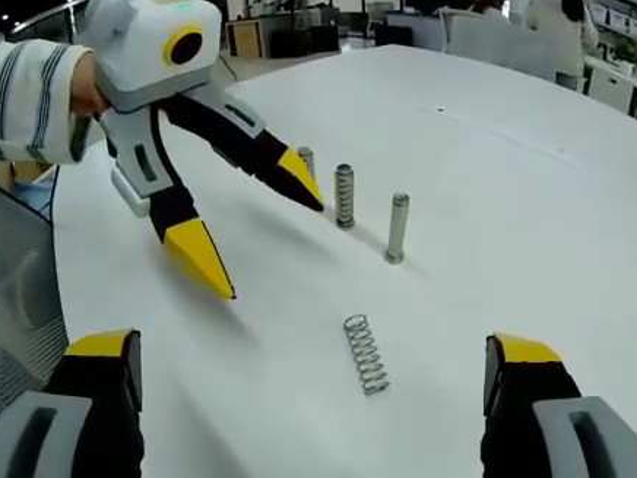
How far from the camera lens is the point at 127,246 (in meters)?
0.272

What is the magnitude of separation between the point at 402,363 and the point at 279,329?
0.084 m

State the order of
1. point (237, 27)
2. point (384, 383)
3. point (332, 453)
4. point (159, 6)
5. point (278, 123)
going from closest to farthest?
1. point (159, 6)
2. point (332, 453)
3. point (384, 383)
4. point (278, 123)
5. point (237, 27)

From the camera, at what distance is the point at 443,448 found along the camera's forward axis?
0.445 feet

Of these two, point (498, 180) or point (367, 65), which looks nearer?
point (498, 180)

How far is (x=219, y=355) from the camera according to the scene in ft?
0.622

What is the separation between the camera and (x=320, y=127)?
0.437 m

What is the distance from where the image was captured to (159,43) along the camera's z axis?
0.122 meters

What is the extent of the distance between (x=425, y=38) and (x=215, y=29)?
4.725 m

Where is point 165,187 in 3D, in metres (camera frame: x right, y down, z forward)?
(-0.086, -0.027, 0.157)

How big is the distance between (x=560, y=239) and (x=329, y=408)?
0.261 m

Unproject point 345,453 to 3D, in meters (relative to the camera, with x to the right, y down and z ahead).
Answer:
(0.016, 0.120, 0.141)

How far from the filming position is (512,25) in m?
0.797

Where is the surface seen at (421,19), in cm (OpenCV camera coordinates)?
(156.0, -314.3, 351.2)

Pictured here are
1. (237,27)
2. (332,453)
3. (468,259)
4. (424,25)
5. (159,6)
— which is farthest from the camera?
(237,27)

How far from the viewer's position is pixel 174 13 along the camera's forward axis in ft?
0.384

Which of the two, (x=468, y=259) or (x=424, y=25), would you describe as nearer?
(x=468, y=259)

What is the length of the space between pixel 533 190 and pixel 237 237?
331 mm

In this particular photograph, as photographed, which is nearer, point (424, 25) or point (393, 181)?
point (393, 181)

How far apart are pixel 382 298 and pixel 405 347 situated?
42mm

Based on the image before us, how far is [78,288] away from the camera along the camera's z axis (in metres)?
0.229

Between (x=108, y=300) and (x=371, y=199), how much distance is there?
26.6cm

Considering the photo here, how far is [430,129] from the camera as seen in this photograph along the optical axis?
41.7cm
